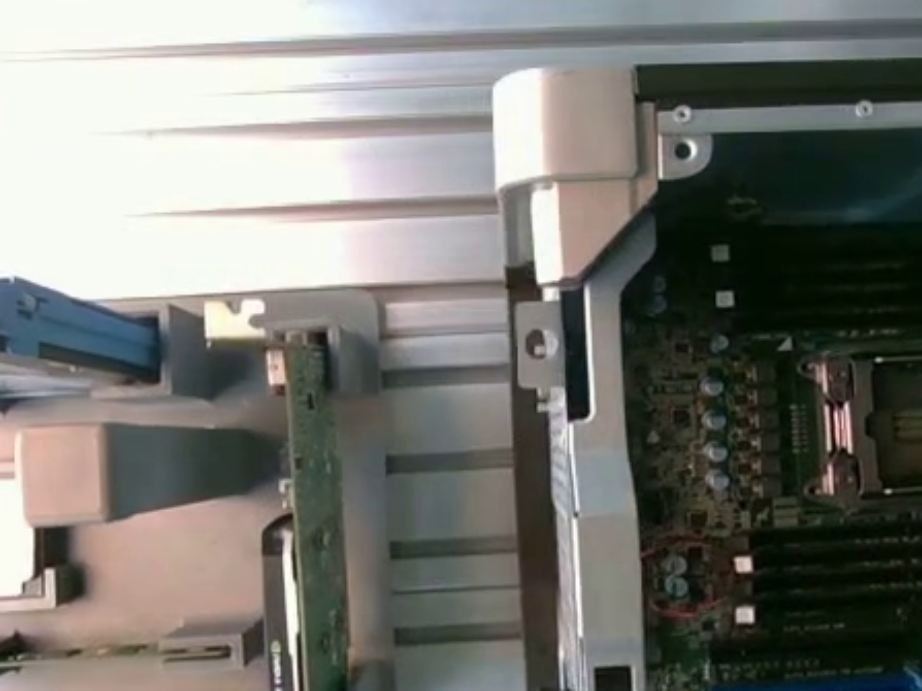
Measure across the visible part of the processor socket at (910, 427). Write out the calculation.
True span ~ 6.6 cm
Edges: (904, 347), (916, 493)
Apparent span = sqrt((916 - 904)**2 + (493 - 347)**2) = 146 px
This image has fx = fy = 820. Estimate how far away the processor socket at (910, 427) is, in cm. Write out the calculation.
Depth = focal length * true span / apparent span = 820 * 6.6 / 146 = 37.1 cm
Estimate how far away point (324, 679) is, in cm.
31.4
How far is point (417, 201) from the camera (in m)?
0.39
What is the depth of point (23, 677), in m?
0.36
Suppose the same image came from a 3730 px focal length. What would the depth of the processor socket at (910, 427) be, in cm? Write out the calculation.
Depth = focal length * true span / apparent span = 3730 * 6.6 / 146 = 168.6 cm
